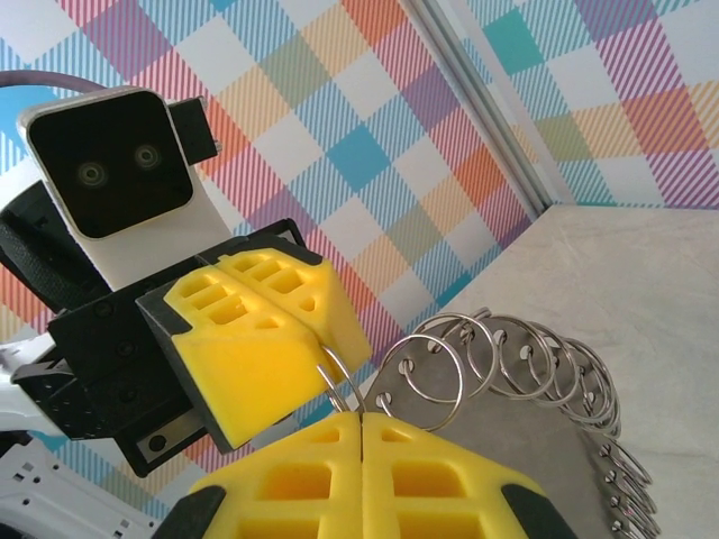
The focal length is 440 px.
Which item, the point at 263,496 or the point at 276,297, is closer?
the point at 263,496

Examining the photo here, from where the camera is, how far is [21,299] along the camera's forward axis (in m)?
0.65

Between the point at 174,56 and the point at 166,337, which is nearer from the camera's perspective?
the point at 166,337

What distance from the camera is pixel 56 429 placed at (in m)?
0.27

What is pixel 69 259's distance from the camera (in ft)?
0.67

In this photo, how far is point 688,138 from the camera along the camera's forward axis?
0.55 metres

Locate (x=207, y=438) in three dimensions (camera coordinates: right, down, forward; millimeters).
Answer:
(-257, 294, 770)

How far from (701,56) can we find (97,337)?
0.62 m

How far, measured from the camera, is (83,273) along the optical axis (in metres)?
0.21

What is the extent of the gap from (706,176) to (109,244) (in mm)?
693

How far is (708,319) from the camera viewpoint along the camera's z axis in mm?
453

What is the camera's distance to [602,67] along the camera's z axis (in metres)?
0.58

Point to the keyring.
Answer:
(524, 364)

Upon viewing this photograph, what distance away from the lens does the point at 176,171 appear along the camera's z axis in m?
0.16

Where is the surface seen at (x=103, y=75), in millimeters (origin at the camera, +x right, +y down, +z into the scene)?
(-363, -283, 633)

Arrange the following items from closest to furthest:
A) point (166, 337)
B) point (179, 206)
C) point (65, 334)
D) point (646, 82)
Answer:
point (166, 337), point (65, 334), point (179, 206), point (646, 82)

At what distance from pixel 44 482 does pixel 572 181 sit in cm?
84.9

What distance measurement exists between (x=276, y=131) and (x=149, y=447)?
24.94 inches
